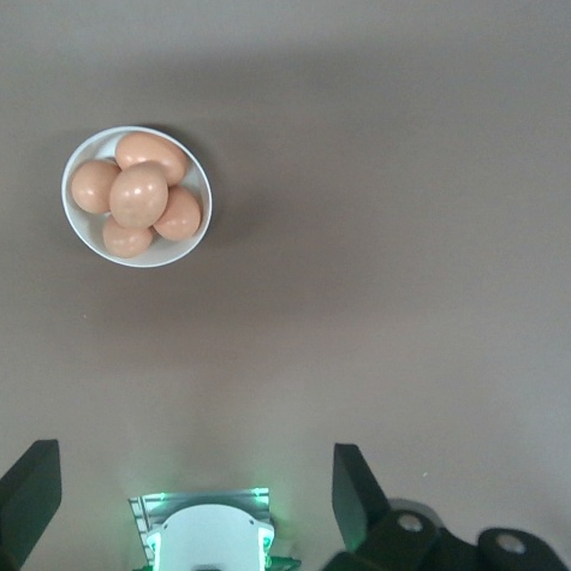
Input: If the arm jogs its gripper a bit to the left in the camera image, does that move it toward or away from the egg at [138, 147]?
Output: toward
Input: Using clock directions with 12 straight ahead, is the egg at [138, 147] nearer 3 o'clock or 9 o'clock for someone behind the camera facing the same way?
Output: 9 o'clock
